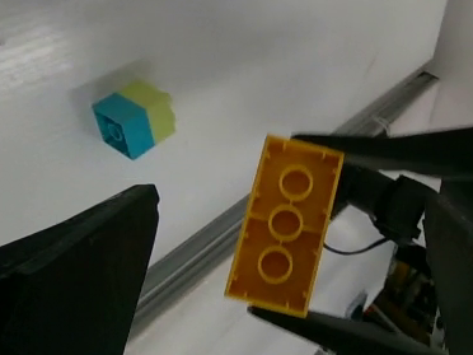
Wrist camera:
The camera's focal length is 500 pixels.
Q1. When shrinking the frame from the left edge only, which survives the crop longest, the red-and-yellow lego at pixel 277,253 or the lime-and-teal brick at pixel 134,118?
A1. the red-and-yellow lego

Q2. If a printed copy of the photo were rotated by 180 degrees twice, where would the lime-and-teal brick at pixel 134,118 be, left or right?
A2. left

